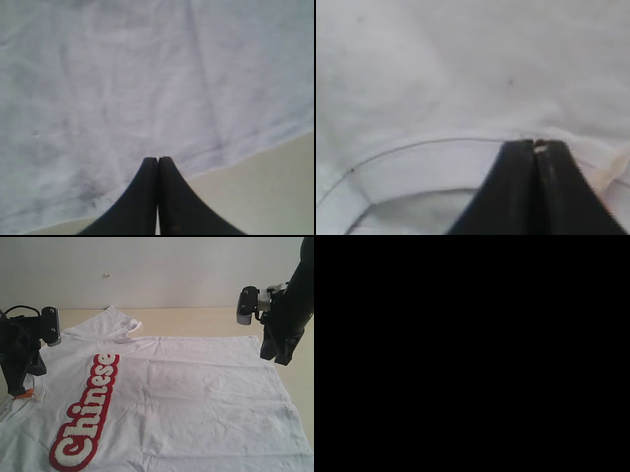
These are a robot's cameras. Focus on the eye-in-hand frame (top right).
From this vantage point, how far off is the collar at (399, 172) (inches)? 9.1 in
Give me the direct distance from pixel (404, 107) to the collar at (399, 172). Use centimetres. 2.7 cm
